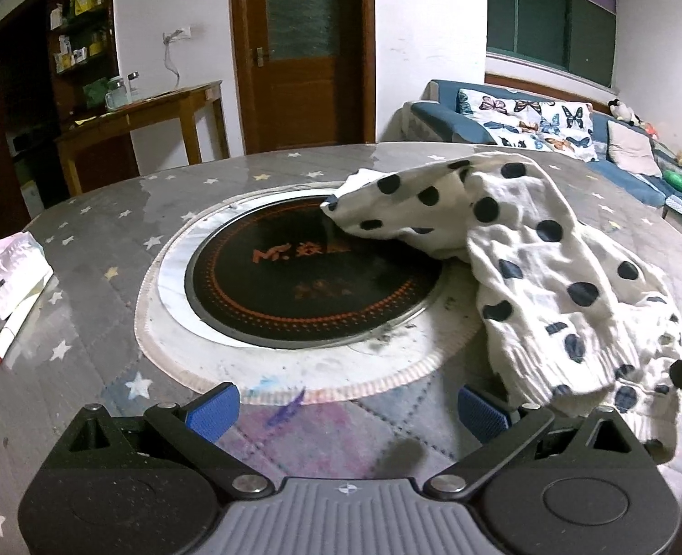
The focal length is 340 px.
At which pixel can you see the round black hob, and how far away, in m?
[311,275], 0.271 m

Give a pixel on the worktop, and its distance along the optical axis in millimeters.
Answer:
[96, 256], 317 millimeters

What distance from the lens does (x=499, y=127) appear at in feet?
5.803

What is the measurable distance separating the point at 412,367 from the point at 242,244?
20.1 cm

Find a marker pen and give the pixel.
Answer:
(12,332)

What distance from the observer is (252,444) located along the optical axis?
154 millimetres

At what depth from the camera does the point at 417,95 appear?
197.8 centimetres

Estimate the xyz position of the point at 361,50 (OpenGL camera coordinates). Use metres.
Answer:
(0.122, 1.539, -1.922)

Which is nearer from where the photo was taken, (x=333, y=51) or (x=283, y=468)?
(x=283, y=468)

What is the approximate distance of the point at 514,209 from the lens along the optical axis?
0.728 feet

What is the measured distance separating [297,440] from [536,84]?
3133mm

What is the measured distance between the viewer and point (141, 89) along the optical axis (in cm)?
170.2

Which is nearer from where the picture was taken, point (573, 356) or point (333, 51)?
point (573, 356)

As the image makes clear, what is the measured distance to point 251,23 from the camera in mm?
1656

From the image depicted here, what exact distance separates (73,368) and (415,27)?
2.332 metres

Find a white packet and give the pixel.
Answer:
(9, 275)

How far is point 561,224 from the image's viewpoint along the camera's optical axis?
8.10 inches

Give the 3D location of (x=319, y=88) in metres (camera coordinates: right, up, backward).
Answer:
(-0.155, 1.313, -2.095)

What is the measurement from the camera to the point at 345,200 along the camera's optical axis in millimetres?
301

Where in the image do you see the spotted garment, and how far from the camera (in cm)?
[529, 261], 20.2 cm

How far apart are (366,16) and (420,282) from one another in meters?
2.109
